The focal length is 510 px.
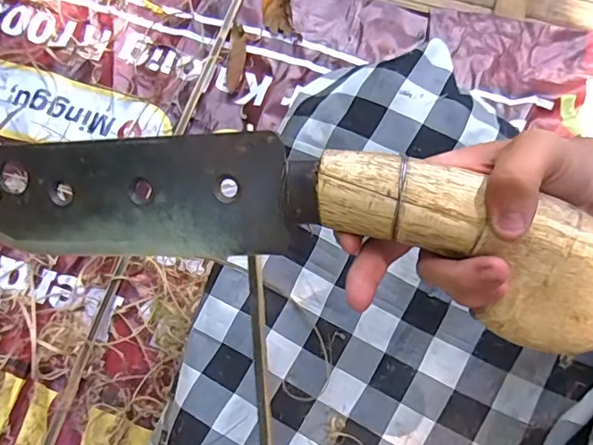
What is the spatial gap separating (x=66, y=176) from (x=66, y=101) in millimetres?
412

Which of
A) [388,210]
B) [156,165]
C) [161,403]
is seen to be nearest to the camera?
[388,210]

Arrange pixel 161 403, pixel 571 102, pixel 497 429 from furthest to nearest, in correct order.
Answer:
1. pixel 571 102
2. pixel 161 403
3. pixel 497 429

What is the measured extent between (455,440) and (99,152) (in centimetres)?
32.8

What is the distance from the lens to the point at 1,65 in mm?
665

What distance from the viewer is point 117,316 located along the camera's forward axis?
22.56 inches

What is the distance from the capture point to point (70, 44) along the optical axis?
0.679 m

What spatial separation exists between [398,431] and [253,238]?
0.695ft

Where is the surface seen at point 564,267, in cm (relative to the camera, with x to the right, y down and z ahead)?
(12.2, 2.0, 23.3)

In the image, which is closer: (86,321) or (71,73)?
(86,321)

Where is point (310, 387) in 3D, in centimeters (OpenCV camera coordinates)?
(1.1, 13.2, 40.6)

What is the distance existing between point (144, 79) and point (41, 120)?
0.141 m

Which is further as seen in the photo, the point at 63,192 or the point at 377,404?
the point at 377,404

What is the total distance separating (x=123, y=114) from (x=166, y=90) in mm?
64

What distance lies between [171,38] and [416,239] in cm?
55.3

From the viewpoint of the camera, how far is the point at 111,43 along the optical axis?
2.227 ft

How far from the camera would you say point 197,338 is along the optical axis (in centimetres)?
41.2

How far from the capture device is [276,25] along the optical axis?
2.215ft

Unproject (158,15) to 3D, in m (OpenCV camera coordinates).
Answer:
(-0.192, -0.287, 0.698)

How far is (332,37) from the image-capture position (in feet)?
2.215

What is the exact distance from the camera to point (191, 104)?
66.0 cm

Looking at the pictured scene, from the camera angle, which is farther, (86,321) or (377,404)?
(86,321)

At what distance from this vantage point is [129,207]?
0.293m
